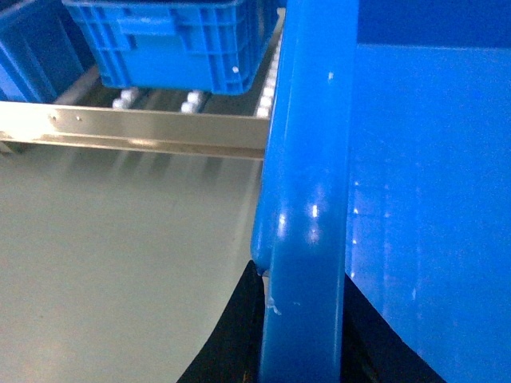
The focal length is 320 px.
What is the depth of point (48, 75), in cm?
63.0
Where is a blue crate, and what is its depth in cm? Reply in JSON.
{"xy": [196, 44], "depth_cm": 56.0}
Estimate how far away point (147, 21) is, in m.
0.534
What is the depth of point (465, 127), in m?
0.237
